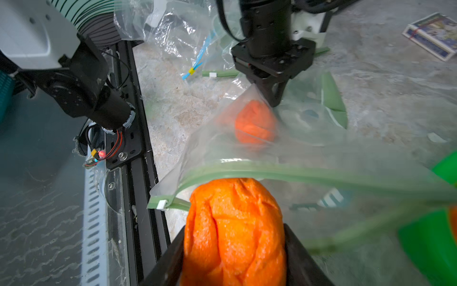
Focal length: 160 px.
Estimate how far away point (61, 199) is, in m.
0.285
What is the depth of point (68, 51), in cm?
20.3
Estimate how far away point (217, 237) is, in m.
0.071
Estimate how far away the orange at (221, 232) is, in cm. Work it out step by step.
True size ~ 4.4 cm
Edges: (184, 232), (284, 232)
Size in pixels = 284 - 184 = 100 px
Depth = focal length * true size / size in pixels = 160 * 4.4 / 100 = 7.0 cm
